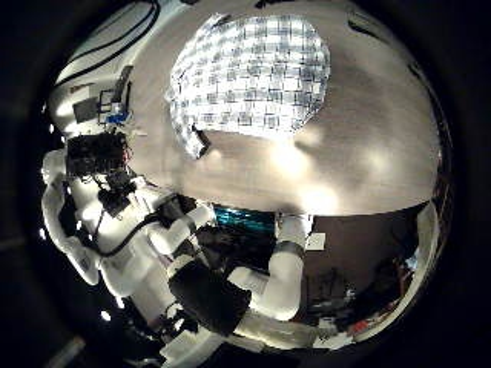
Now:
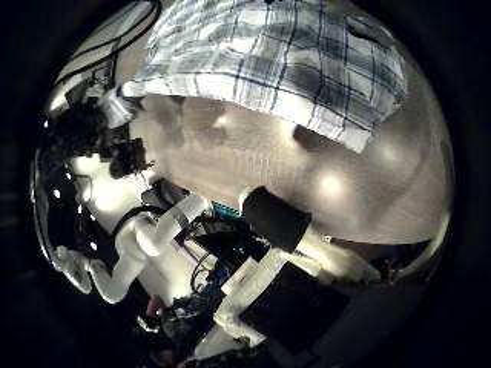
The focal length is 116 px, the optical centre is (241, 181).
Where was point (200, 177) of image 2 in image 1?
[209, 186]
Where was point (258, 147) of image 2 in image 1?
[244, 161]
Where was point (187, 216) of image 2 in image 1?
[195, 223]
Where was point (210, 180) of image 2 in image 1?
[216, 187]
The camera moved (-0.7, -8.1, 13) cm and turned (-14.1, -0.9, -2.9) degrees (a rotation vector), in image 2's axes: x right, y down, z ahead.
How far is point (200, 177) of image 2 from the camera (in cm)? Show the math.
In image 1: (209, 186)
Lens distortion: small
Without the rotation = (209, 186) rotated by (14.1, 0.9, 2.9) degrees = (211, 156)
Parallax in y = 156 − 177 = -21 px
Pixels from centre = 156 − 181 = -25 px
Depth = (focal length × move down − pixels from centre × move ahead) ÷ parallax = (116 × (-8.1) − (-25) × 13) ÷ (-21) = (-939.6 − (-325)) ÷ (-21) = -614.6 ÷ (-21) = 29.3 cm
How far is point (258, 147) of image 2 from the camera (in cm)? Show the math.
In image 1: (244, 161)
Lens distortion: small
Without the rotation = (244, 161) rotated by (14.1, 0.9, 2.9) degrees = (248, 130)
Parallax in y = 130 − 147 = -17 px
Pixels from centre = 130 − 181 = -51 px
Depth = (focal length × move down − pixels from centre × move ahead) ÷ parallax = (116 × (-8.1) − (-51) × 13) ÷ (-17) = (-939.6 − (-663)) ÷ (-17) = -276.6 ÷ (-17) = 16.3 cm
